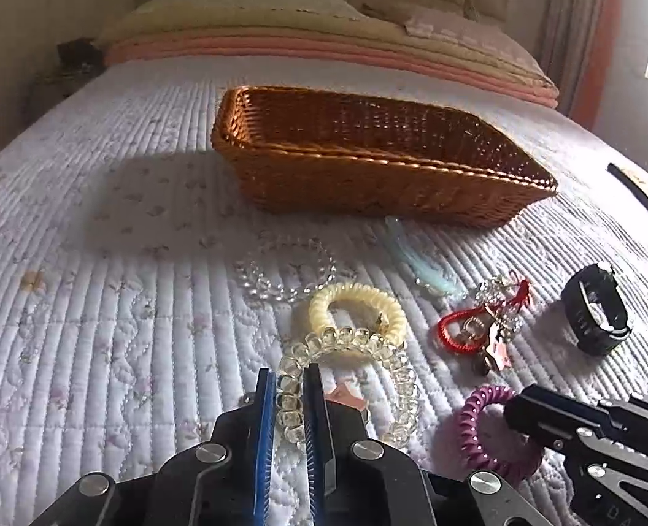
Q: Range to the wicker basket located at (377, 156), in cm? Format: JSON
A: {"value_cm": 24.1}
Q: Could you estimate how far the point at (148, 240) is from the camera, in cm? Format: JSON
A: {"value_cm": 24.0}
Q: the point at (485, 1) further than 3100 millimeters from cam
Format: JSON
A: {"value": false}
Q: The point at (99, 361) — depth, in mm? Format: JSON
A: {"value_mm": 159}
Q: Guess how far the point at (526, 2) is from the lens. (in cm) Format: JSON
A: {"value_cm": 162.5}
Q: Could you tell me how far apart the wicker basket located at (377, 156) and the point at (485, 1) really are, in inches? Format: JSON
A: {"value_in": 80.0}
